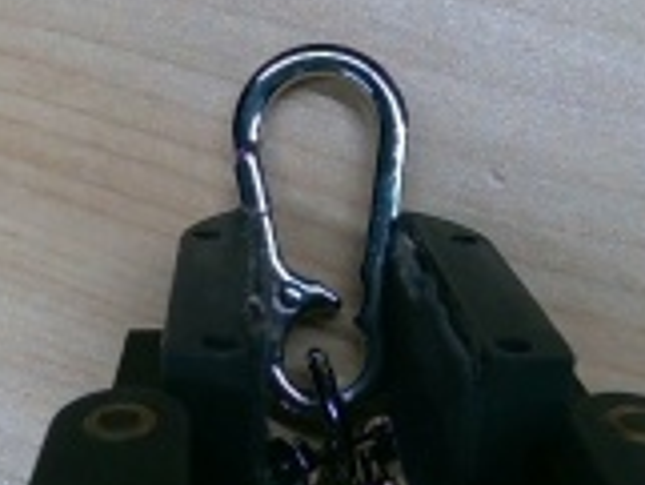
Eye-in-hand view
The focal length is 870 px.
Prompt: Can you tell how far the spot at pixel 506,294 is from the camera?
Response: Estimated at 8.2 centimeters.

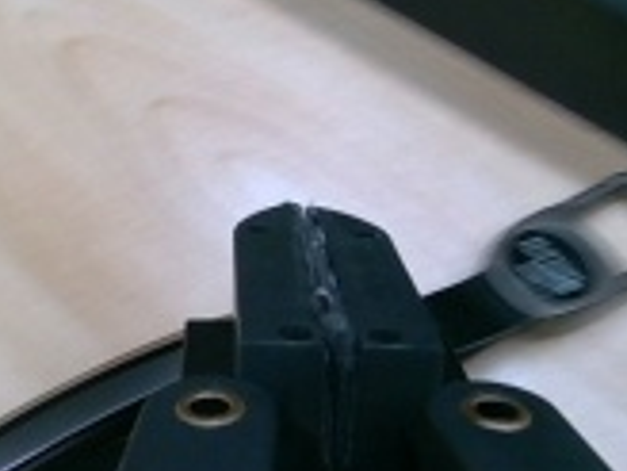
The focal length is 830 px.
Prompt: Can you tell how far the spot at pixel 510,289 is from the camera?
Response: Estimated at 14.7 centimeters.

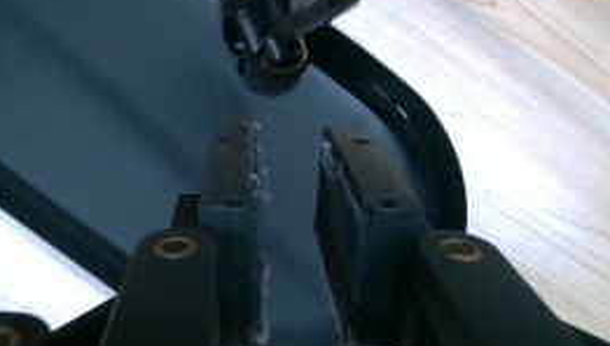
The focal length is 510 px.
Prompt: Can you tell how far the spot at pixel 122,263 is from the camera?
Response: Estimated at 24.4 centimeters.

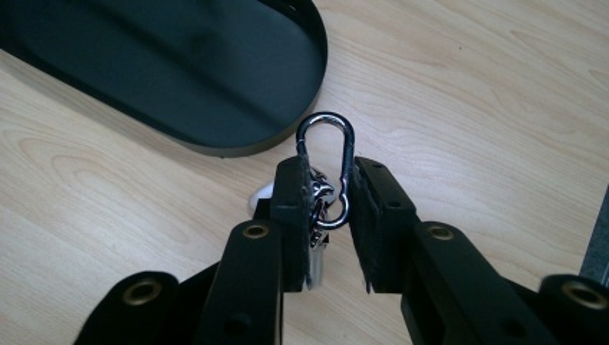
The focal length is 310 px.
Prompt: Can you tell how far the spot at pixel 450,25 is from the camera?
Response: Estimated at 27.8 centimeters.

